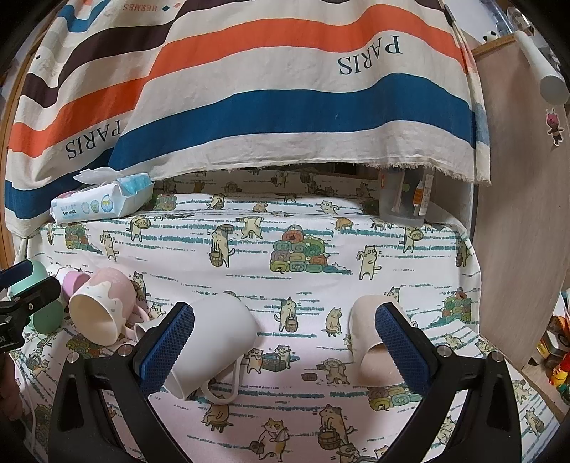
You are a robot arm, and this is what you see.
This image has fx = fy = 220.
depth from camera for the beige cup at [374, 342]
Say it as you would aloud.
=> Eighteen centimetres
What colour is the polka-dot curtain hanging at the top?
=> It's striped, not polka-dot: orange, blue, dark and off-white.
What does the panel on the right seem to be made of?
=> It seems to be made of wood or a wood-like board.
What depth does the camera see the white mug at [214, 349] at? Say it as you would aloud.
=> Eighteen centimetres
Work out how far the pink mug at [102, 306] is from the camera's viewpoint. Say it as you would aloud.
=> Twenty centimetres
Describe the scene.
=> Several mugs and cups lie on their sides on a white cloth printed with cartoon cats and thin green lines. A striped fabric hangs across the top, and a pack of tissues sits at the upper left. Dark gripper fingers with blue pads reach in from the bottom, and part of another dark device shows at the left edge.
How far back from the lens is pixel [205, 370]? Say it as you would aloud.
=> Seventeen centimetres
